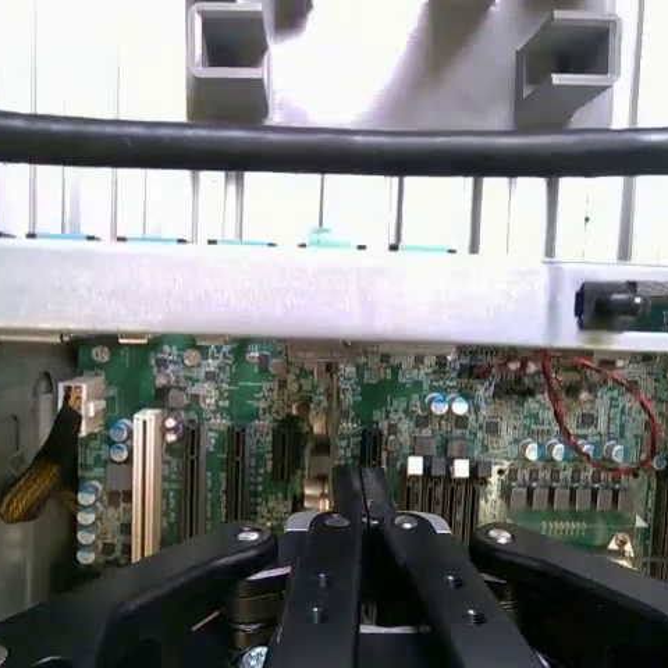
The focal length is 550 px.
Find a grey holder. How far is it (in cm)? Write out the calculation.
Position in the image: (569, 63)
Edges: (517, 69), (618, 69)
Apparent size = 618 - 517 = 101 px
Actual size ≈ 4.6 cm
Distance = focal length · actual size / apparent size = 550 · 4.6 / 101 = 25.0 cm
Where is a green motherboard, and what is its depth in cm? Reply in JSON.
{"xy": [259, 416], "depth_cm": 25.5}
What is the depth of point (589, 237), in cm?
27.6
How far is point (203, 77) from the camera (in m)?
0.221
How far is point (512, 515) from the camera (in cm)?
25.9
